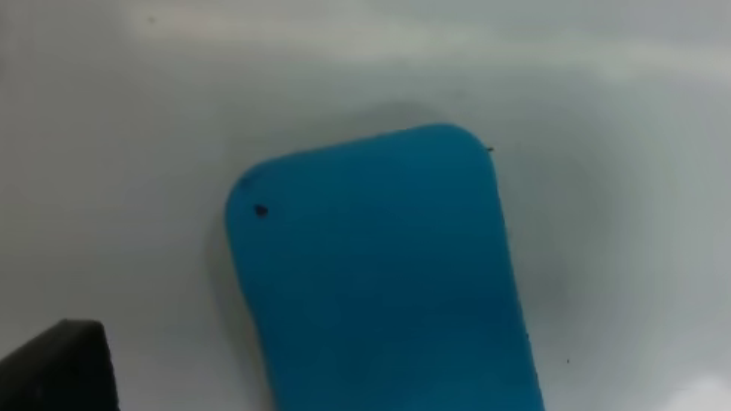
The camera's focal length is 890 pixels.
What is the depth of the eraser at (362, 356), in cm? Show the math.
Real span ≈ 5.0 cm
Endpoints: (268, 377), (523, 322)
Span in pixels = √((523 − 268)² + (377 − 322)²) = 261 px
Depth = focal length × real span ÷ span in pixels = 890 × 5.0 ÷ 261 = 17.0 cm
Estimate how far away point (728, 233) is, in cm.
18.2
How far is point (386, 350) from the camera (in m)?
0.17
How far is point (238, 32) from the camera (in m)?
0.17
